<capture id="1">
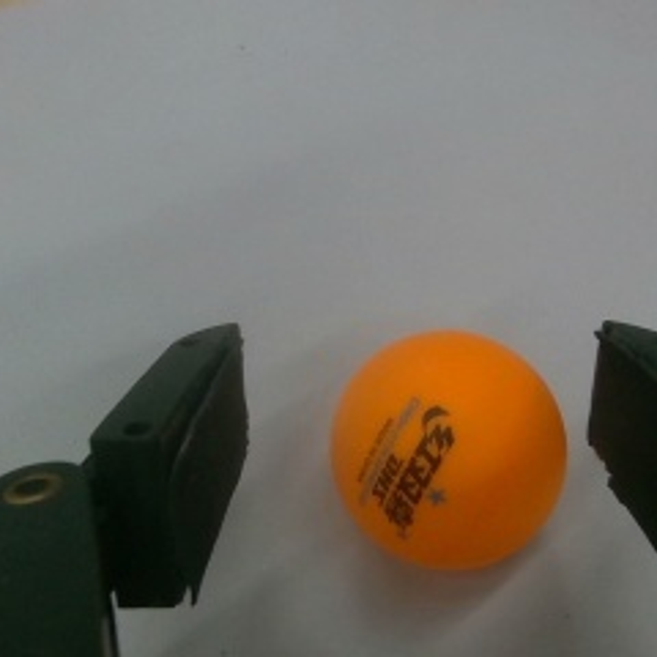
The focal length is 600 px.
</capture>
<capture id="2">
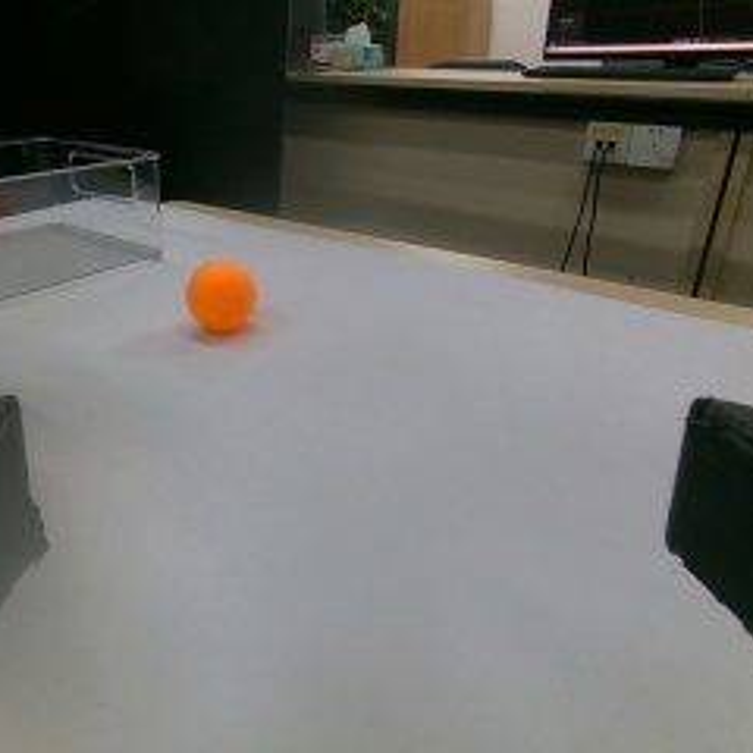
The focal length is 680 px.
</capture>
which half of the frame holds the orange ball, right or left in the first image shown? right
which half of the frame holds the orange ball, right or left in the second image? left
